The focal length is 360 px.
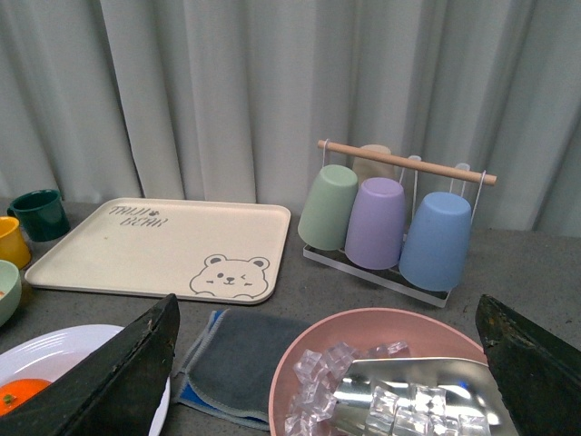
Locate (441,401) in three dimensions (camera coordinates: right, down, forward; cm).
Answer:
(11.9, 14.1, 28.2)

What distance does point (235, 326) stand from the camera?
0.445 metres

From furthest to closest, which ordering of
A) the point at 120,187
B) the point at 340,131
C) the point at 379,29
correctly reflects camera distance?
the point at 120,187, the point at 340,131, the point at 379,29

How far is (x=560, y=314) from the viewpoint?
1.585ft

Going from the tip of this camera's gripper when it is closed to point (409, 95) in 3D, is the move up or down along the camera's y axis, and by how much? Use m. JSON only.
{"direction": "up", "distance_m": 0.225}

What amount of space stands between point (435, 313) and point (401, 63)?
37.7cm

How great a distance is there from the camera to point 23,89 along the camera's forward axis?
25.87 inches

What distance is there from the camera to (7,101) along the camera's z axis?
0.659 metres

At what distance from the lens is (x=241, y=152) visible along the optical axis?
0.663m

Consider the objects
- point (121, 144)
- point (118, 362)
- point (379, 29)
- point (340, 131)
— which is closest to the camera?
point (118, 362)

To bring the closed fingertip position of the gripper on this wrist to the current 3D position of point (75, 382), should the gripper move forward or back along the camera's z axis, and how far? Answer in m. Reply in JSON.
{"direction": "back", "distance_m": 0.033}

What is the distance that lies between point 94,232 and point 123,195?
119 millimetres

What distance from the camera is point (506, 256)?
0.598m

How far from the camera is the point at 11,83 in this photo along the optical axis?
2.111ft

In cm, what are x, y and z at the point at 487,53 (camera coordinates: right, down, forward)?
(29.4, -25.3, 53.4)

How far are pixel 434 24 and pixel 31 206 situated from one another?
756mm

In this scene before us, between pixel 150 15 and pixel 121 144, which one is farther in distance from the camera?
pixel 121 144

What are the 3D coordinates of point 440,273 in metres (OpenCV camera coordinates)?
(0.180, 0.062, 0.434)

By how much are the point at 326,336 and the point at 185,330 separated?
211 mm

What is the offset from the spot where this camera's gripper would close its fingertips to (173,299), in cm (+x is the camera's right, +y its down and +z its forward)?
(-3.9, -0.2, -0.3)

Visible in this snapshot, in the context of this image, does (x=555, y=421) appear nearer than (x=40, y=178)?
Yes

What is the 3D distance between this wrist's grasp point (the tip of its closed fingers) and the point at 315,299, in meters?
0.422

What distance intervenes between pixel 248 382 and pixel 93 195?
0.592m

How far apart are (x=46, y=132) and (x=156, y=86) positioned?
0.917 feet

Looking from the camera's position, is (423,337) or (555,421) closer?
(555,421)

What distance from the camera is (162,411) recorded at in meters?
0.335

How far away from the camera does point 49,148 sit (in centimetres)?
73.4
